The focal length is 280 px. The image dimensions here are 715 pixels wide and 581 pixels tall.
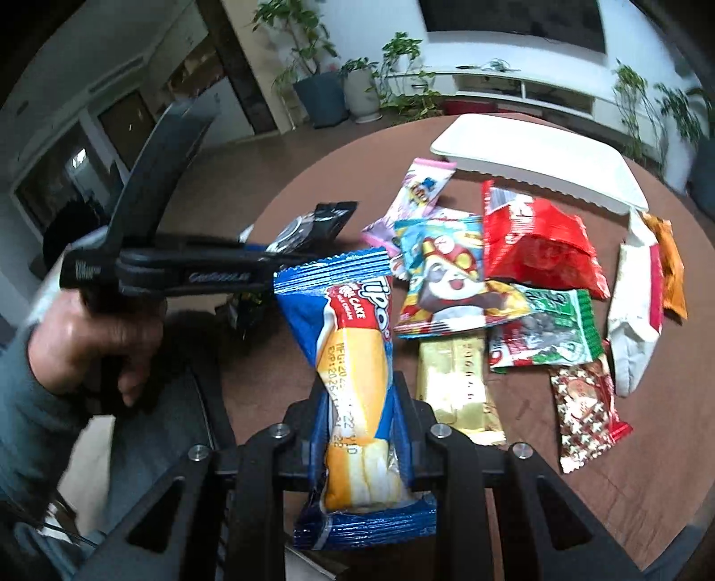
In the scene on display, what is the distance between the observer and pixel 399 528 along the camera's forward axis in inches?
2.99

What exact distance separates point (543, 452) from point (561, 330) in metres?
0.072

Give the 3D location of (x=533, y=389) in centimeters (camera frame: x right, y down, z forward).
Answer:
(10.1, 4.7, 13.2)

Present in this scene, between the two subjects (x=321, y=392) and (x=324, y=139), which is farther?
(x=324, y=139)

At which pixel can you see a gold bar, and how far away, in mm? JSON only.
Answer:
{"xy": [456, 384], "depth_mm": 130}

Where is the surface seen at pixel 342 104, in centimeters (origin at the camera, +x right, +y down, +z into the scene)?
(-14.0, -175.3, 187.9)

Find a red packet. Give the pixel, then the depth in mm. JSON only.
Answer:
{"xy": [540, 250], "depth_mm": 140}

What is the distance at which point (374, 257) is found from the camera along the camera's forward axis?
145mm

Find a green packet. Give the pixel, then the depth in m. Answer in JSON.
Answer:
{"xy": [549, 326], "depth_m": 0.134}

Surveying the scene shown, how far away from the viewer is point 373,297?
0.128 metres

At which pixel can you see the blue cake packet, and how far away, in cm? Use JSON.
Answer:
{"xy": [353, 380], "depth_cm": 10.0}

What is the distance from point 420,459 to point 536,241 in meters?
0.141

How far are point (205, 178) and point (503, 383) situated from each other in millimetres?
3236

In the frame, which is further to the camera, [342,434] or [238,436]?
[238,436]

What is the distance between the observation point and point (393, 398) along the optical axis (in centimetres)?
9.8

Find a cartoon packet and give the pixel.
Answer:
[447, 277]

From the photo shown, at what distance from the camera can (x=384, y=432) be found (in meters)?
0.089

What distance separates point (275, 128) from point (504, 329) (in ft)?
10.694

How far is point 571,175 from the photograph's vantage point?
23.2cm

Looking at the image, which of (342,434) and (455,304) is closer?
(342,434)

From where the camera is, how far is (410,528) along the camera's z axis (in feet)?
0.249

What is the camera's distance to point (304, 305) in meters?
0.135
